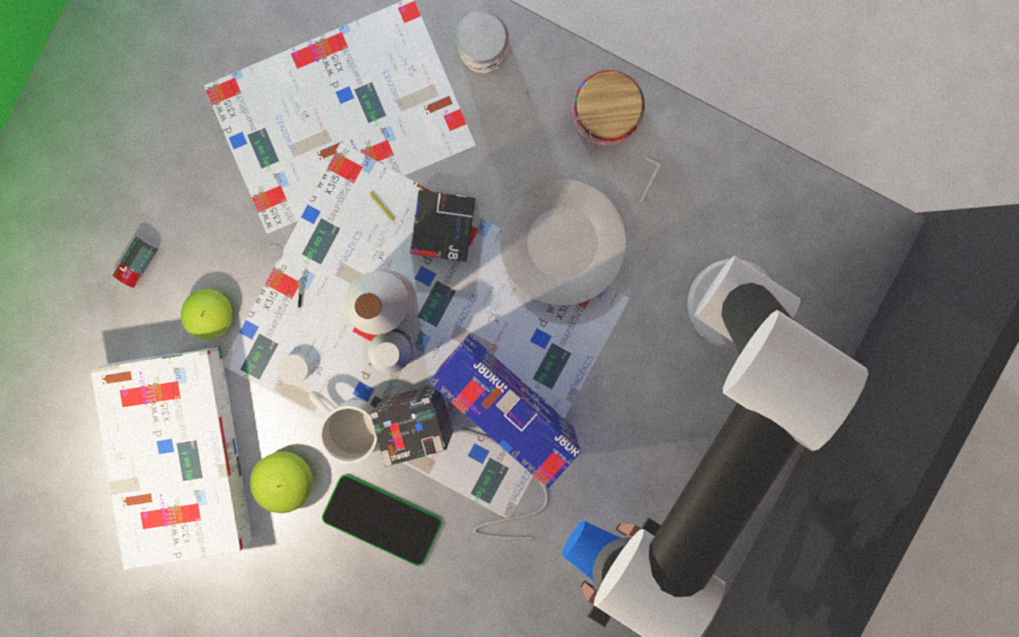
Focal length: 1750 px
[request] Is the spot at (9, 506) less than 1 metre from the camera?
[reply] No
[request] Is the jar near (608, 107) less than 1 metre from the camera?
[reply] No
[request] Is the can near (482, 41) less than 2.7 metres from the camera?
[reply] Yes
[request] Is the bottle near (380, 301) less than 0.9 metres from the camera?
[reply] No
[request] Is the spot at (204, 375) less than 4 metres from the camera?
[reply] Yes
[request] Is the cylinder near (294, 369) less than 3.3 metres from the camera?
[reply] Yes
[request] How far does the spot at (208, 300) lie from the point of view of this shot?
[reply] 2.24 metres
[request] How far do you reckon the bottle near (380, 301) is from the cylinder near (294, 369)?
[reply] 0.31 metres
